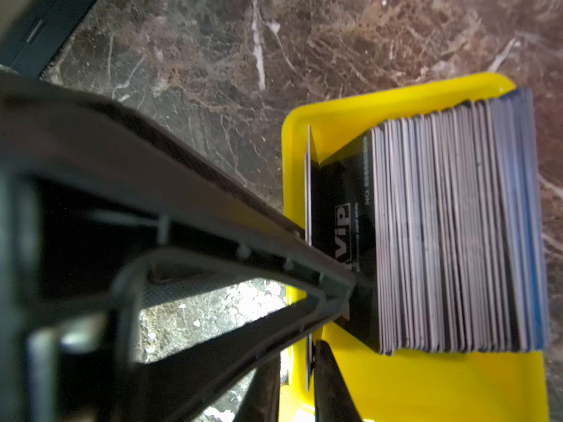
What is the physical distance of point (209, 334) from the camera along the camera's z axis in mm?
166

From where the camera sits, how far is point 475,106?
8.6 cm

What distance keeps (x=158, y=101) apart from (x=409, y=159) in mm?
194

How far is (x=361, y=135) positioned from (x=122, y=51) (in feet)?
0.75

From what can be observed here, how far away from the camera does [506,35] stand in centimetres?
12.4

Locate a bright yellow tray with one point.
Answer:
(416, 383)

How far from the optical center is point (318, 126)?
0.395 ft

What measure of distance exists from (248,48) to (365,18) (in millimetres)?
81

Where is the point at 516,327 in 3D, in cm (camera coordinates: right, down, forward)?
(8.1, 3.7, 7.5)

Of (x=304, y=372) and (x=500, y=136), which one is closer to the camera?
(x=500, y=136)

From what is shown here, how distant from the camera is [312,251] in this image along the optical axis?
0.205ft

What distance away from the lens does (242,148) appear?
0.17m

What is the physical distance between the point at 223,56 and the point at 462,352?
0.21 metres

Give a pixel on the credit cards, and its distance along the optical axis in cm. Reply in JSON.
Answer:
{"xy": [453, 226], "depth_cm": 8.4}

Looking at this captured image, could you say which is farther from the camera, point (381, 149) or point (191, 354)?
point (381, 149)

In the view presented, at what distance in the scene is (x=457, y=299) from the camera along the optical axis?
8.0 cm

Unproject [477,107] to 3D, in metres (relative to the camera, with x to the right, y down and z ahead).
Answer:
(0.074, -0.037, 0.086)

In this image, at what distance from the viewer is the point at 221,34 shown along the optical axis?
18.5cm

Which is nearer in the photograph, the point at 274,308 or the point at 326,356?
the point at 326,356
